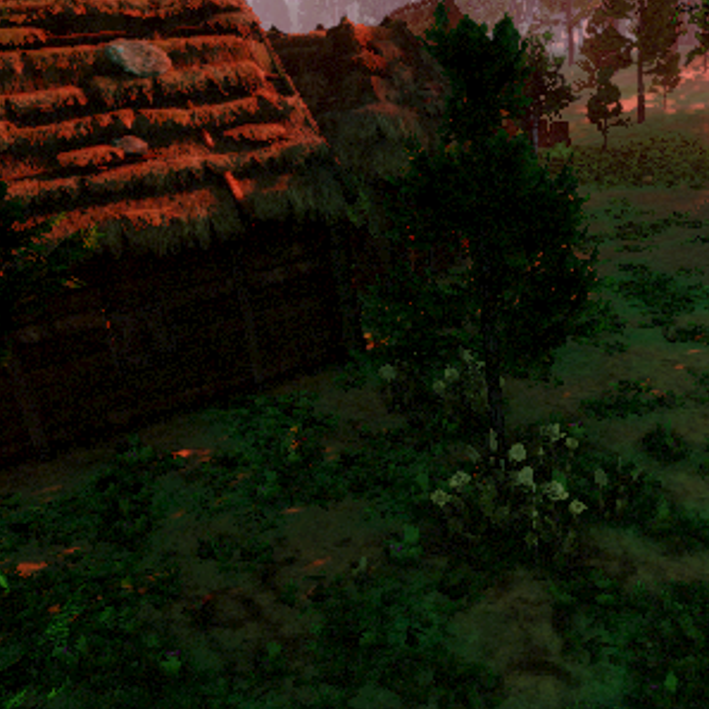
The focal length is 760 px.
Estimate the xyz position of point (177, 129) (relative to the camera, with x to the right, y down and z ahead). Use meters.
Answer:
(-3.03, -3.86, 14.07)

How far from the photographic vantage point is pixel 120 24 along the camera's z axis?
48.8ft

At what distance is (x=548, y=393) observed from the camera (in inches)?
547

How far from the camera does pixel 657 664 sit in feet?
23.3

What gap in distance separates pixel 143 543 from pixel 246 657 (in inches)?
119

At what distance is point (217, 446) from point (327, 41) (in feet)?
41.1

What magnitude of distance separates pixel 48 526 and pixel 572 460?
7717 mm

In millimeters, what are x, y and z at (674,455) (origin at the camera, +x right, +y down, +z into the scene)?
(4816, 1530, 10958)

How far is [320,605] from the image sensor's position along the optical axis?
29.0ft

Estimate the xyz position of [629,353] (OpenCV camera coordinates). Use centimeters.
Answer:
(566, 1, 1523)

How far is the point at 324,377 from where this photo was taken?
1521 centimetres

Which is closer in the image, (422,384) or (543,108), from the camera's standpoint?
(422,384)

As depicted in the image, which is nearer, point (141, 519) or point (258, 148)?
point (141, 519)

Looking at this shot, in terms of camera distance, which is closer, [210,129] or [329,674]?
[329,674]

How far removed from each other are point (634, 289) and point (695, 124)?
2339 centimetres

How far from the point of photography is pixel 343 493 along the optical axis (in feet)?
37.1

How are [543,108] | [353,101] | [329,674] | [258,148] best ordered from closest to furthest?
[329,674] < [258,148] < [353,101] < [543,108]

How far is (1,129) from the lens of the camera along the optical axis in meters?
12.9

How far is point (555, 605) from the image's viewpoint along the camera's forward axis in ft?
26.8

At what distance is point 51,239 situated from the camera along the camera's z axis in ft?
40.4

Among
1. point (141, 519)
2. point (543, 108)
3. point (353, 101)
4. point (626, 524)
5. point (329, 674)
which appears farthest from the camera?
point (543, 108)

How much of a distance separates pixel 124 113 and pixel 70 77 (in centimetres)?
117

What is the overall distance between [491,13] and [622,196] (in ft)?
186
